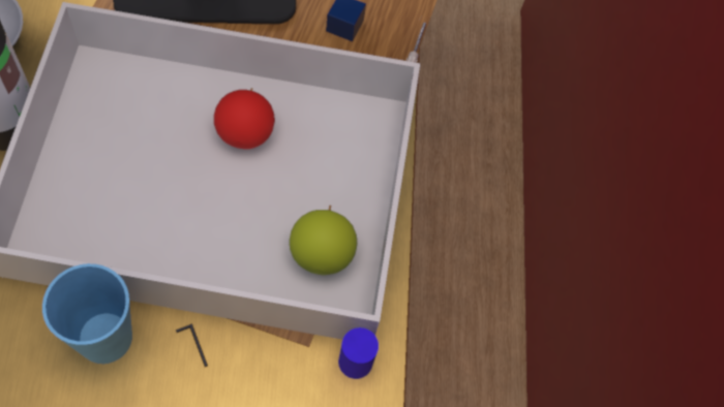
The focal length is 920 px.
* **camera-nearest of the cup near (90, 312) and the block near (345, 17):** the cup
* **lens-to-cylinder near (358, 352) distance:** 35 in
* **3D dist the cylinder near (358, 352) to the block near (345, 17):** 16 in
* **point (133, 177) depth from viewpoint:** 39 in
